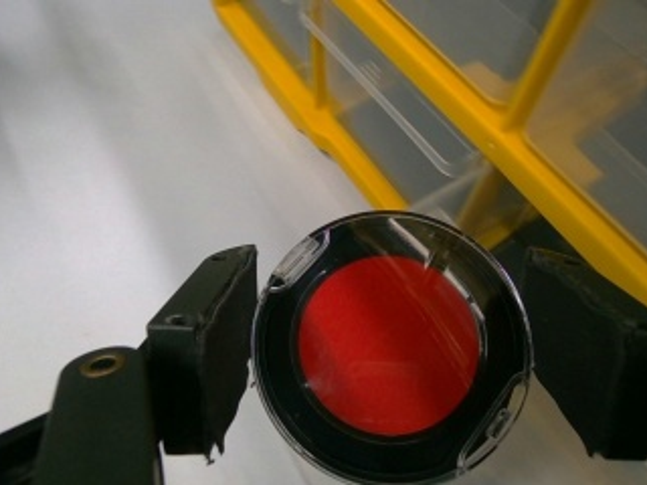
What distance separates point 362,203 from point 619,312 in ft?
0.669

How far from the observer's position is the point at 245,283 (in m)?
0.090

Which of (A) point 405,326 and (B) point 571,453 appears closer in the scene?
(A) point 405,326

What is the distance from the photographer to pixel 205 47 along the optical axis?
33.3 centimetres

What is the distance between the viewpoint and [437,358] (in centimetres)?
7.9

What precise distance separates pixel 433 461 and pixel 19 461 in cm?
6.3

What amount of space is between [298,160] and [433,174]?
0.111 m

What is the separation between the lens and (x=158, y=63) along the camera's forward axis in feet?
1.071

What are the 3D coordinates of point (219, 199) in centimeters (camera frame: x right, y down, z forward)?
(-6.3, -2.7, 27.2)

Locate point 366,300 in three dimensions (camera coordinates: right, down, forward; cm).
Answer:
(0.8, 1.1, 8.4)

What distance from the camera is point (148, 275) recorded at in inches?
9.83

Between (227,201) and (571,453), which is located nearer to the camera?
(571,453)

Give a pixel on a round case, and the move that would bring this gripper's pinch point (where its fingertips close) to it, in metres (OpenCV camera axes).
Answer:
(393, 344), offset (-0.001, 0.010, -0.031)

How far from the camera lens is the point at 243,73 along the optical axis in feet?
1.050

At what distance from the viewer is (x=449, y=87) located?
0.492ft

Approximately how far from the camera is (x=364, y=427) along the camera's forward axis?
3.02 inches

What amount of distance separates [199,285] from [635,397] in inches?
2.95
